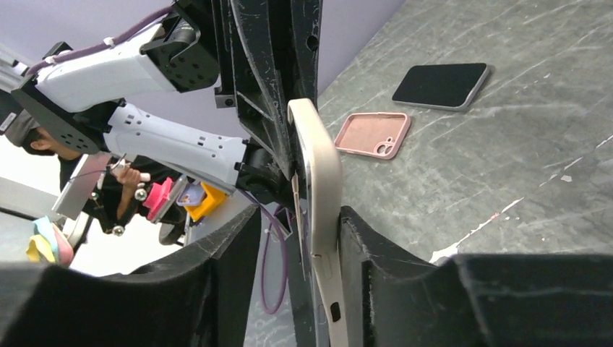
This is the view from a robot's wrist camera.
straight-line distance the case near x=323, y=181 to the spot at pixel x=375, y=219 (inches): 13.1
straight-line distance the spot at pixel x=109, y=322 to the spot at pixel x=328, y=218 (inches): 3.5
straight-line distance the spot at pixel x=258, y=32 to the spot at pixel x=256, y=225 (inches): 4.5
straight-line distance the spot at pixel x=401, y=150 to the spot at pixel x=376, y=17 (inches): 14.9
